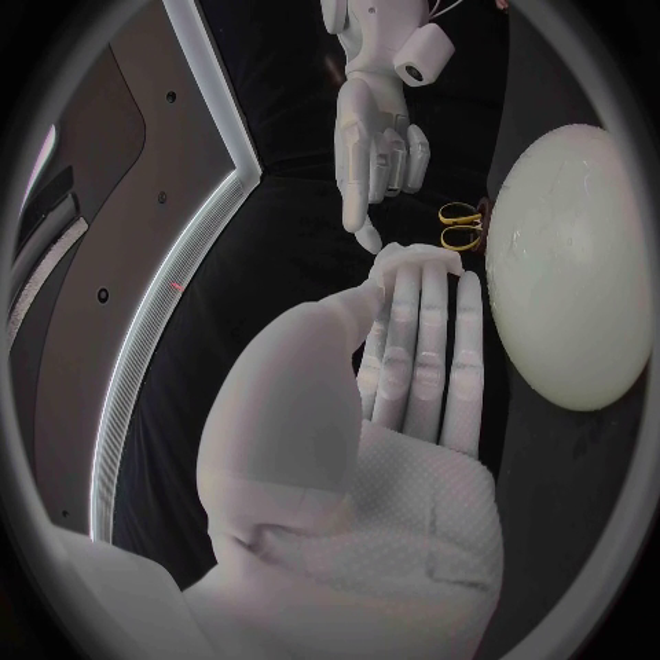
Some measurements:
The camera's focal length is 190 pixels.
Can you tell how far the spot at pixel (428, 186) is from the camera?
0.883 meters
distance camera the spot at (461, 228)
0.286 meters
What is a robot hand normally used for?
Gripping and handling objects.
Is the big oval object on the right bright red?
No, it's pale whitish-green.
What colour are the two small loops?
Yellow.
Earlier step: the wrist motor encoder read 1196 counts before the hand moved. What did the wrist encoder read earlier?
The wrist encoder read 1196 counts.
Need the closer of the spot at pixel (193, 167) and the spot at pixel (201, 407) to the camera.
the spot at pixel (201, 407)
